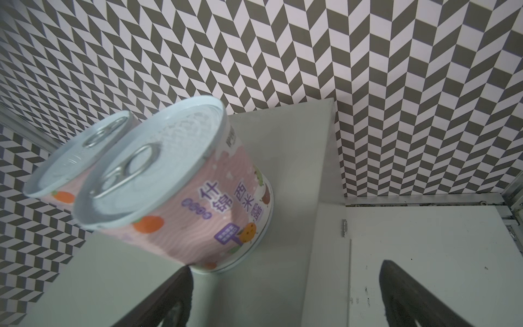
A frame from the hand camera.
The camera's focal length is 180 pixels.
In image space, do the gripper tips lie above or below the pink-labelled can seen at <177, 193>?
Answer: below
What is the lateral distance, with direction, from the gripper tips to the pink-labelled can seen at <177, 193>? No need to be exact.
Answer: 4 cm left
